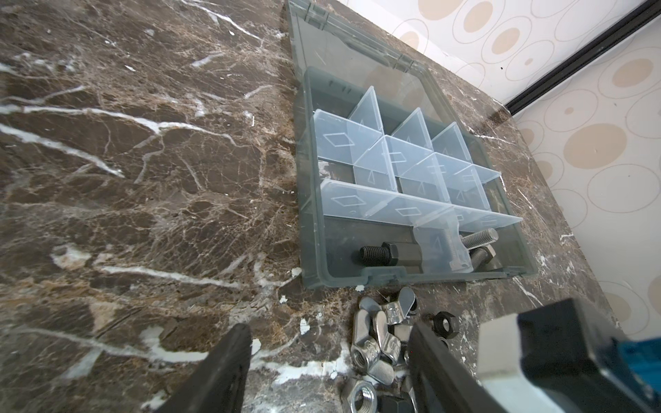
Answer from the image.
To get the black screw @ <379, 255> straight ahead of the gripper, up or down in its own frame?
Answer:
For pointing at the black screw @ <379, 255>, the required vertical shift in gripper coordinates is down.
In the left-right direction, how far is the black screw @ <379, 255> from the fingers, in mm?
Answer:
The left/right gap between the gripper fingers and the black screw @ <379, 255> measures 51 millimetres to the right.
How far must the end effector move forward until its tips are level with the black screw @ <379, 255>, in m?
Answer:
In the gripper's forward direction, the gap from the tips to the black screw @ <379, 255> measures 0.114 metres.
